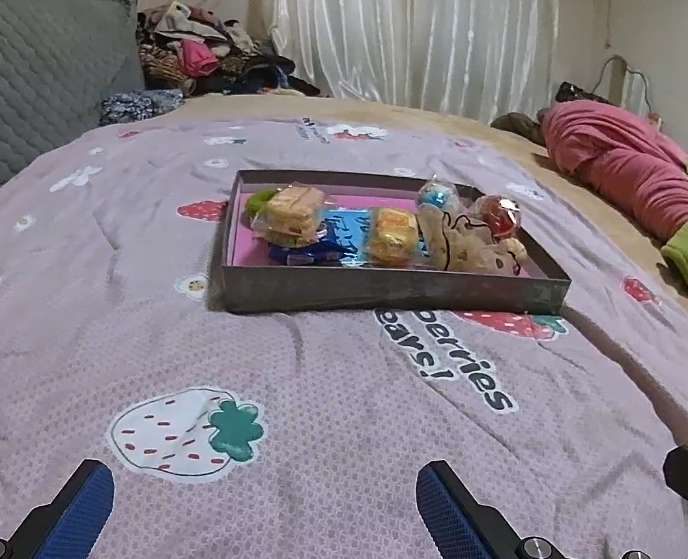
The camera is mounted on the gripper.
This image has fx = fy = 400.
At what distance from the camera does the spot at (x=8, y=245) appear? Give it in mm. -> 313 mm.
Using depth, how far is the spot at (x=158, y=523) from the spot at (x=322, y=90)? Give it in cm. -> 255.0 cm.
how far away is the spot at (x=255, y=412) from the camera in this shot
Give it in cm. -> 19.2 cm.
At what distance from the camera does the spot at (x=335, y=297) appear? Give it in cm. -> 29.4 cm.
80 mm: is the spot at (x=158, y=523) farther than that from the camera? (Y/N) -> Y.
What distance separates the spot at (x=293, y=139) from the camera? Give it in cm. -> 69.9 cm.
